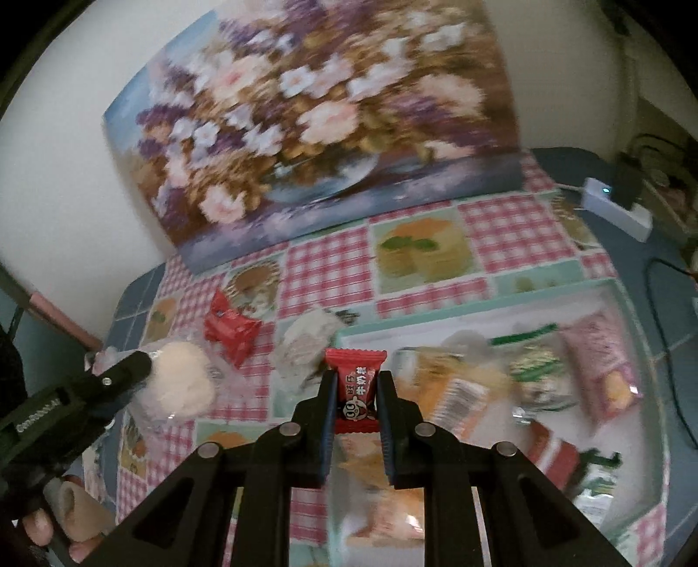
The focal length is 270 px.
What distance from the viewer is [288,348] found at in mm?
273

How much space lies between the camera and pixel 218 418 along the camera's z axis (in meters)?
0.28

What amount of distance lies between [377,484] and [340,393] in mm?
101

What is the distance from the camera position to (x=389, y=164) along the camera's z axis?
0.31 m

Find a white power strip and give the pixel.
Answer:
(615, 209)

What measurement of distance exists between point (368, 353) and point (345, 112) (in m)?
0.29

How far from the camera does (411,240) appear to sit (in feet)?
1.03

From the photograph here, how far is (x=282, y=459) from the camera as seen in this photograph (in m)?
0.06

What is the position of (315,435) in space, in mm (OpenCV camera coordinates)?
(-11, 38, 73)

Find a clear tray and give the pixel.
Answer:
[436, 325]

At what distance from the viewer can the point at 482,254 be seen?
0.27m

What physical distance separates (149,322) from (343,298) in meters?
0.45

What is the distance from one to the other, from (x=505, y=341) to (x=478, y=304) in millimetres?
41

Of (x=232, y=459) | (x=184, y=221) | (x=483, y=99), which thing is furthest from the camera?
(x=184, y=221)

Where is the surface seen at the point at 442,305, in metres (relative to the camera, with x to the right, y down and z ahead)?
(0.088, -0.001, 0.258)

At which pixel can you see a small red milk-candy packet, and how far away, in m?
[356, 392], 0.112 m

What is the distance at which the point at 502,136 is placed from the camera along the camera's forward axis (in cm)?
25.4

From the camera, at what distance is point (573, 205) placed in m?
0.26

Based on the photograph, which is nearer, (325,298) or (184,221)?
(325,298)

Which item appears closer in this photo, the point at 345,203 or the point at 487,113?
the point at 487,113
